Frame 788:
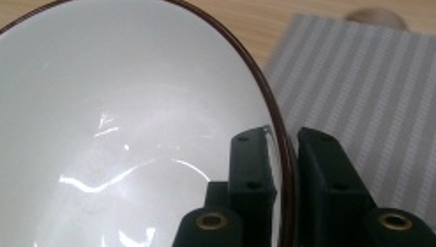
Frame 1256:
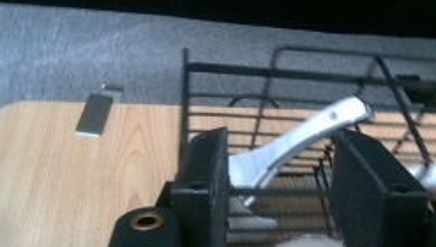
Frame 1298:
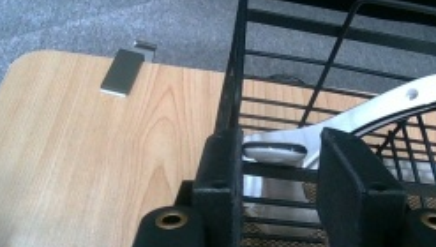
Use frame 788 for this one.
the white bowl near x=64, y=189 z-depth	19.0 cm
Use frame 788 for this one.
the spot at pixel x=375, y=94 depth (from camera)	24.9 cm
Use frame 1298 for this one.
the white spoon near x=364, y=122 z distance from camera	18.3 cm
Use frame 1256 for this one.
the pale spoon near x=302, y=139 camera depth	22.6 cm
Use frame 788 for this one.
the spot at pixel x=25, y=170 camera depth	18.7 cm
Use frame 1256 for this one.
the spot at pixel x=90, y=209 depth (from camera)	28.7 cm
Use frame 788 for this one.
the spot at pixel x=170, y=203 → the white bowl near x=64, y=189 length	5.5 cm
